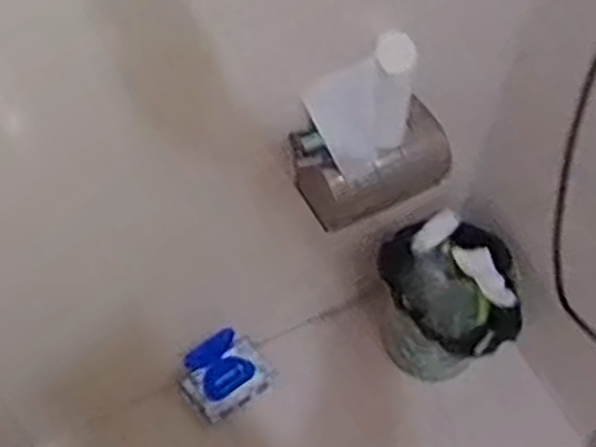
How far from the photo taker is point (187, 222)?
142.4cm

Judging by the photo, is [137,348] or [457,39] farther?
[137,348]

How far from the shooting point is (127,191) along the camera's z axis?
1.365 m

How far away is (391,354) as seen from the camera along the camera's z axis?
1.562 meters

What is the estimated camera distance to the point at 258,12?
3.580 feet

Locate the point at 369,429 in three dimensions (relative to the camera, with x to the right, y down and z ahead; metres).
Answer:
(0.130, 0.378, 1.530)

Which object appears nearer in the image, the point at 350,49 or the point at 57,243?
the point at 350,49

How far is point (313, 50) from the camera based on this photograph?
43.63 inches

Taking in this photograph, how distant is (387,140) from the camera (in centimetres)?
117.7

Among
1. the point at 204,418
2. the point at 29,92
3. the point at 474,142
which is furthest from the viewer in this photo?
the point at 204,418

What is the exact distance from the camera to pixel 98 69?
47.60 inches

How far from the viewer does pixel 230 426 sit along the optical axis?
151.7cm

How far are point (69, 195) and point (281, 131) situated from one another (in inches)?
15.06

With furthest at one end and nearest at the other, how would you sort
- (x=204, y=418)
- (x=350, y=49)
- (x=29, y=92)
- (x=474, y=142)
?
1. (x=204, y=418)
2. (x=474, y=142)
3. (x=29, y=92)
4. (x=350, y=49)

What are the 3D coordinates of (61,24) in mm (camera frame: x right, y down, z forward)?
(-332, -279, 1160)

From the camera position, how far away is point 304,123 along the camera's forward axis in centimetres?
117.4

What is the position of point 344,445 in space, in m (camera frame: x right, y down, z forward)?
(0.085, 0.406, 1.526)

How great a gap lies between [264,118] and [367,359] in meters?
0.578

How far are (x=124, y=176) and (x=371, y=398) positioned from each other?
611mm

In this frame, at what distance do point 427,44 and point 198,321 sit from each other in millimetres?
632

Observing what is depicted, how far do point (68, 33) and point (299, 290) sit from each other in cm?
64.4

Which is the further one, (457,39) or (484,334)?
(484,334)

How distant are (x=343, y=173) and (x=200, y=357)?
20.91 inches
